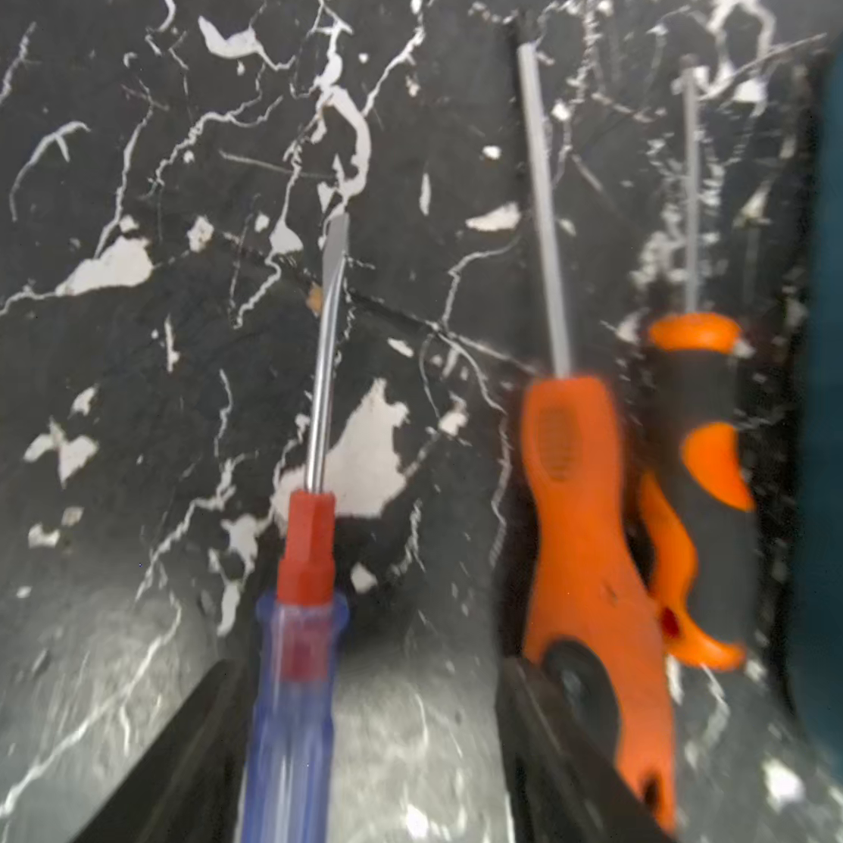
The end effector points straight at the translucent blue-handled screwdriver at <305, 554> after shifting seventeen millimetres left and seven millimetres up.
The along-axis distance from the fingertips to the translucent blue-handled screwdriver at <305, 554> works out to twenty-six millimetres.
